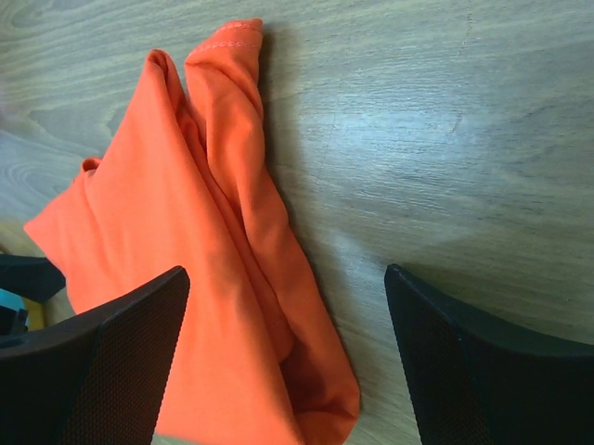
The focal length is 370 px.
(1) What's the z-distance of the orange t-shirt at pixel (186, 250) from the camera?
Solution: 17.8 cm
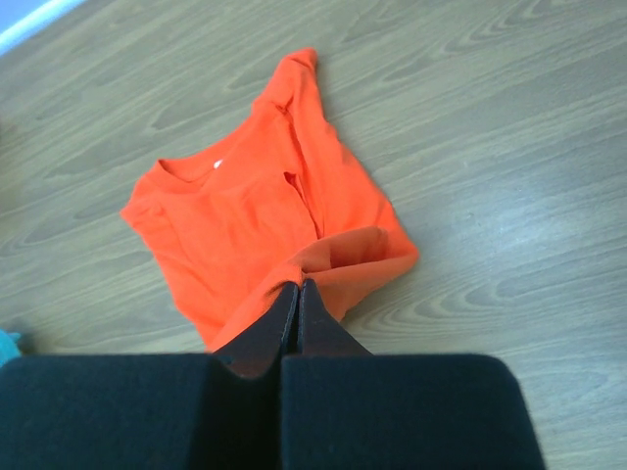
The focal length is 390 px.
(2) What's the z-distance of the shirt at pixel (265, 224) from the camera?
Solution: 36.6 cm
